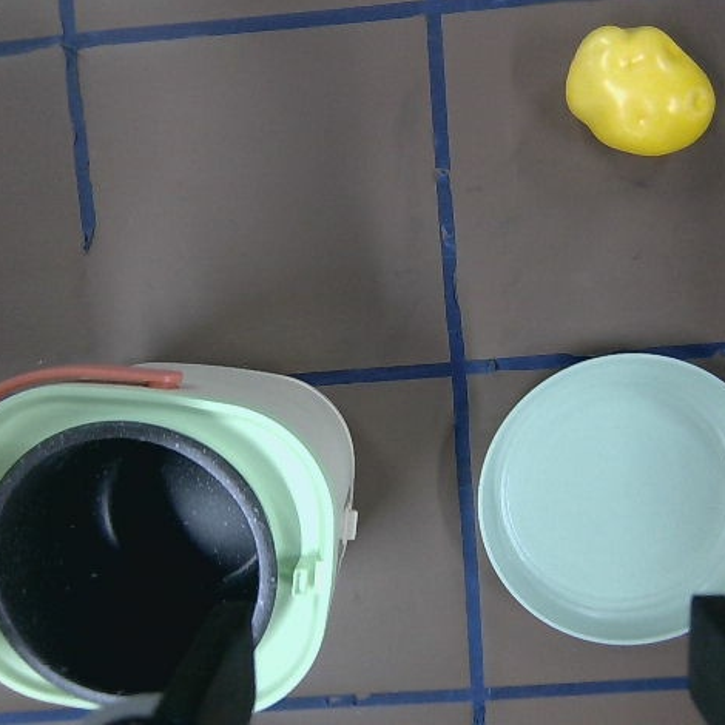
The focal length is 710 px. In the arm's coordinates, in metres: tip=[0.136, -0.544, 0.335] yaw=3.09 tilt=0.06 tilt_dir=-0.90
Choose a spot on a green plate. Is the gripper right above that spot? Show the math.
Green plate: at (631, 478)
Spot straight below the gripper: (452, 414)
Error right in the picture ≈ 0.124 m
Error up in the picture ≈ -0.047 m
Picture right, in the arm's axes = (cos(yaw), sin(yaw)) = (cos(3.09), sin(3.09)) = (-0.999, 0.052)
Picture up, in the arm's axes = (-sin(yaw), cos(yaw)) = (-0.052, -0.999)
Move = error right · picture right + error up · picture up = 0.124 · (-0.999, 0.052) + (-0.047) · (-0.052, -0.999) = (-0.121, 0.053) m
New position = tip + move = (0.136, -0.544) + (-0.121, 0.053) = (0.015, -0.491) m
Length of the move = √((-0.121)² + 0.053²) = 0.132 m
Lined up (within 0.02 m)? 0.132 ≥ 0.02, so no
